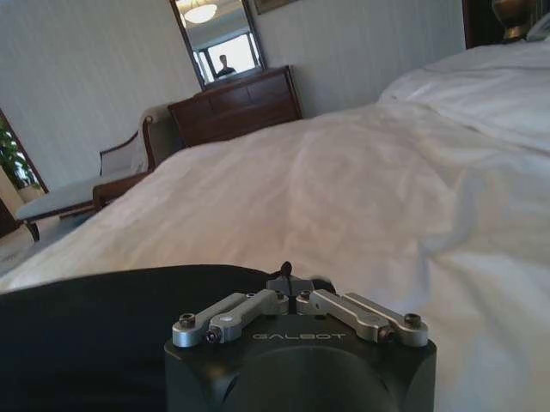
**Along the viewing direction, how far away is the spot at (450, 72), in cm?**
106.6 cm

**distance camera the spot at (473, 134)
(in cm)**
64.8 cm

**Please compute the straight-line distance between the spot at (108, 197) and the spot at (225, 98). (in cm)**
154.5 cm

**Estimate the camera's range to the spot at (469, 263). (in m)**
0.329 m

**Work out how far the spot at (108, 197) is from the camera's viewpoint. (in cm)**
186.3 cm

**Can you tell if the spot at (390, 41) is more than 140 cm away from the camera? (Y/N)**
Y

